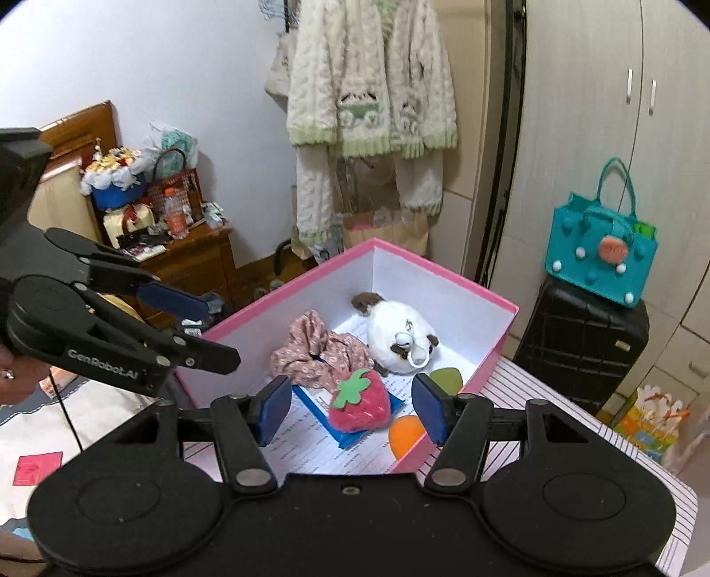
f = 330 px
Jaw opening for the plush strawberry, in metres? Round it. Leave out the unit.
0.06

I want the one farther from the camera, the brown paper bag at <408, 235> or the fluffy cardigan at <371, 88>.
brown paper bag

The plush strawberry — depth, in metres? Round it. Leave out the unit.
0.30

